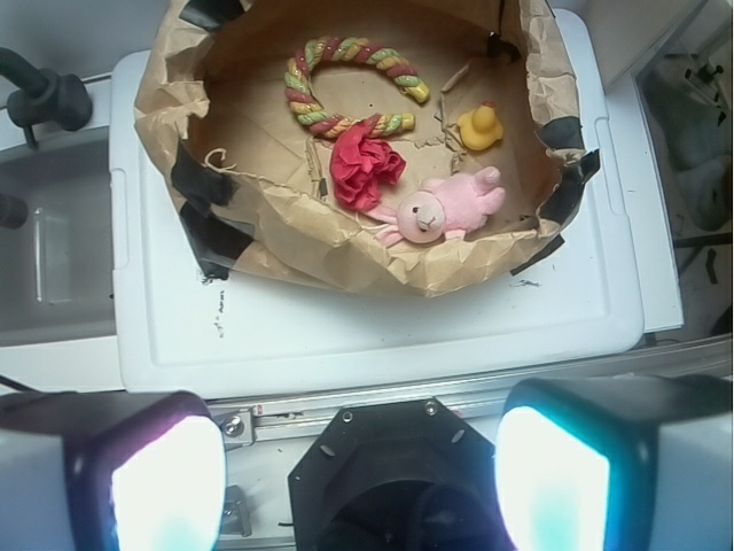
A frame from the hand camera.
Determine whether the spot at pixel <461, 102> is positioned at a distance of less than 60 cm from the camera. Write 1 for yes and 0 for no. 1
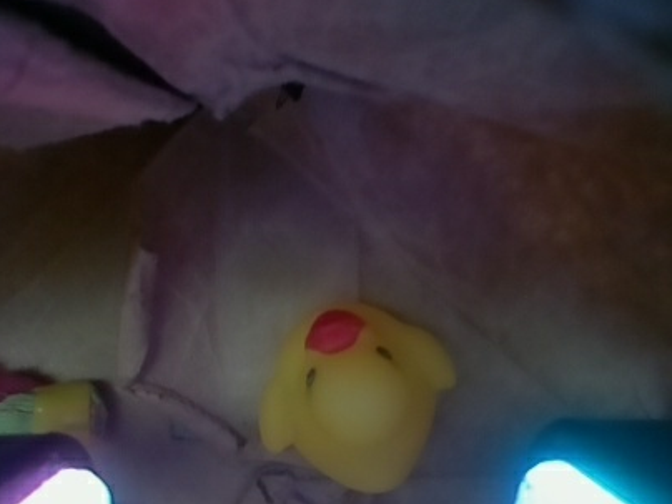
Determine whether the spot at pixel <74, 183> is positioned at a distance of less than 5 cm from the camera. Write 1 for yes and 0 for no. 0
